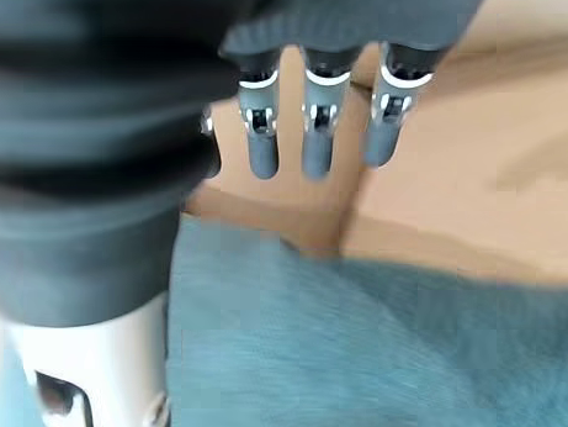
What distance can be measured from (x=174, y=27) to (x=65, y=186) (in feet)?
0.081

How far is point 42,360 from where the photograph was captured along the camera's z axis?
0.059 m

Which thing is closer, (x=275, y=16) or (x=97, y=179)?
(x=97, y=179)

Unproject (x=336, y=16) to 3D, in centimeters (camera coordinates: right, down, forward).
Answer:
(1.1, -4.0, 8.5)

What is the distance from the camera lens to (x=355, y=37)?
9.4 centimetres

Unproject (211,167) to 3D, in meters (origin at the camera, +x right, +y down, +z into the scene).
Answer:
(-0.012, -0.008, 0.064)

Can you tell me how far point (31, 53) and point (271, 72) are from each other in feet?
0.351

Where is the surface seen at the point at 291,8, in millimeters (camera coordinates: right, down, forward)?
(1, -38, 77)

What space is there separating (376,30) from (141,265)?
73 mm

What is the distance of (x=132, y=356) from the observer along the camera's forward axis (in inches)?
2.53

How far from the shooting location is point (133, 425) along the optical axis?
66mm

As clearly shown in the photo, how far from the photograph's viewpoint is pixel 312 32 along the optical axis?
0.293ft

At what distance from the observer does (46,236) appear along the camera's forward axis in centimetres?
5.1

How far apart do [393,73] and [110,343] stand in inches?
5.11

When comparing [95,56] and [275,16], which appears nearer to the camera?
[95,56]

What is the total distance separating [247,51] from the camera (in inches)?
3.78

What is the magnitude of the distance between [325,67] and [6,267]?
123 millimetres

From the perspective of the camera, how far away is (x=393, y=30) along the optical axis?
9.5 cm

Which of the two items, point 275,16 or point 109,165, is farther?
point 275,16

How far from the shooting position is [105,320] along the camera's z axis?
60 mm
